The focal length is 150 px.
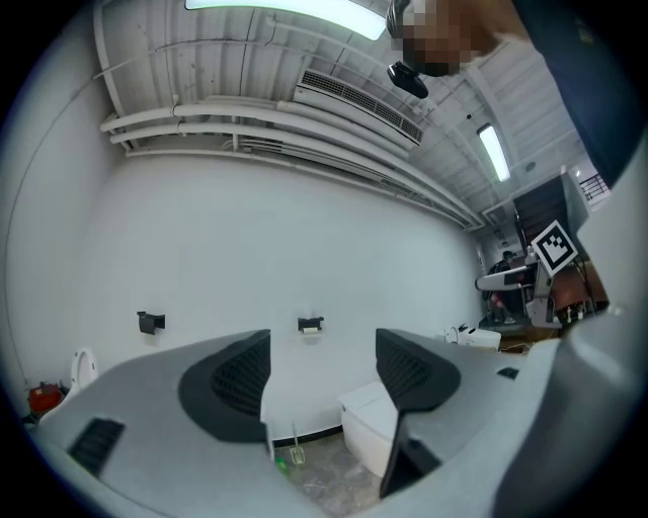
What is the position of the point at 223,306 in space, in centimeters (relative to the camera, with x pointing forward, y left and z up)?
(87.4, 67.8, -33.1)

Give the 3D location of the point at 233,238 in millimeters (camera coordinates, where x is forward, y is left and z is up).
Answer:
(1013, 675, 132)

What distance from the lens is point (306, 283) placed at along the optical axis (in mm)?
1134

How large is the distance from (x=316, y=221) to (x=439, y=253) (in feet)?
6.52

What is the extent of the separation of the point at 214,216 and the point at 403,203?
7.258 feet

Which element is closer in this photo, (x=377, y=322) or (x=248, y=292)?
(x=248, y=292)

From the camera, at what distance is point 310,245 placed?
1.23 meters

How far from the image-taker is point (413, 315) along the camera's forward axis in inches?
58.05

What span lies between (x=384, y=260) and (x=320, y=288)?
754mm

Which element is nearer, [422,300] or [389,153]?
[389,153]

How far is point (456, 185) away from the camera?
204.5 cm

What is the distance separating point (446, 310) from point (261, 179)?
272.9 centimetres

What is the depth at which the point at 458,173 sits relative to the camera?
5.758 feet

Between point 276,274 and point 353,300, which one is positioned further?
point 353,300

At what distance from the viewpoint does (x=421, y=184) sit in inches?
65.79

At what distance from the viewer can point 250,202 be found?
1.13 metres

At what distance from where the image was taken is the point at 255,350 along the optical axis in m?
0.07

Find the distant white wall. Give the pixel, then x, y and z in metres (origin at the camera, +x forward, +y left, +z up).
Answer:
[253,252], at (1.046, 0.524, 0.028)
